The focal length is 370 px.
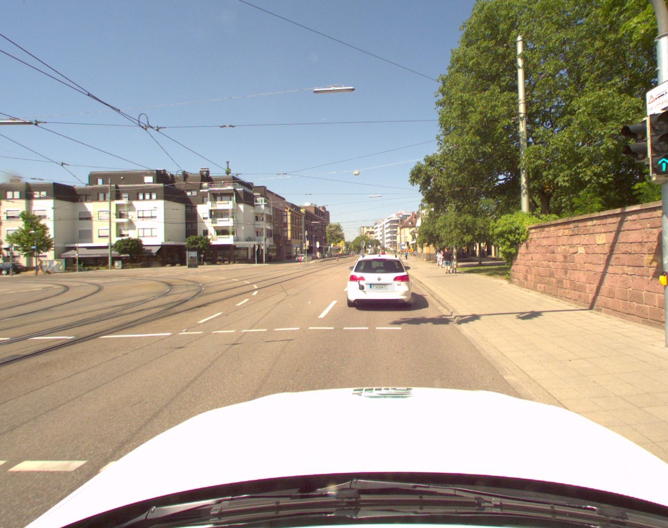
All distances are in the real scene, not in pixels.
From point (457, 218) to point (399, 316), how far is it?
22.2 metres

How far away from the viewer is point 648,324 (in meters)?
4.98

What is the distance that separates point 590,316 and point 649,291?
1362mm

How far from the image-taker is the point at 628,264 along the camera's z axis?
6.40 metres

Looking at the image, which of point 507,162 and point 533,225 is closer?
point 533,225

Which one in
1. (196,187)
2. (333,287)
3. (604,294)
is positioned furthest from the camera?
(196,187)

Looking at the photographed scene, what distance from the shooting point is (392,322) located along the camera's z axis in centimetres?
772

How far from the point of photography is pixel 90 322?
9980mm

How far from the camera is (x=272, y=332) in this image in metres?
7.22

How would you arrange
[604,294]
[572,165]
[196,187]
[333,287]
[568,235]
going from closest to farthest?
[604,294]
[568,235]
[572,165]
[333,287]
[196,187]

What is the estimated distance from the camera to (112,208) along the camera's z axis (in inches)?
2350

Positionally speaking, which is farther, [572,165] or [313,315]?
[572,165]

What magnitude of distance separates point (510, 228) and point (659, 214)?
6.55 meters

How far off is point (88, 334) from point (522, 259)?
38.8 feet

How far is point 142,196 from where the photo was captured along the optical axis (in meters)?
59.6

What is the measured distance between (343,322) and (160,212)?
58324mm

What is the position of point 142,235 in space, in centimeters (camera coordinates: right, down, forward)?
(-2851, -437, 5978)

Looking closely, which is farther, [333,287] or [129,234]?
[129,234]

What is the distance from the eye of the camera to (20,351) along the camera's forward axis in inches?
281

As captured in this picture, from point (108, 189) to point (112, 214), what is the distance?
26.2ft

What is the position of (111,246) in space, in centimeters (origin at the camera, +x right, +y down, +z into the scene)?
(-2973, -249, 5426)

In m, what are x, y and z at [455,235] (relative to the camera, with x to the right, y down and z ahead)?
(10.05, -2.33, 29.14)

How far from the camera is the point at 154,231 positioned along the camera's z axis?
195 feet
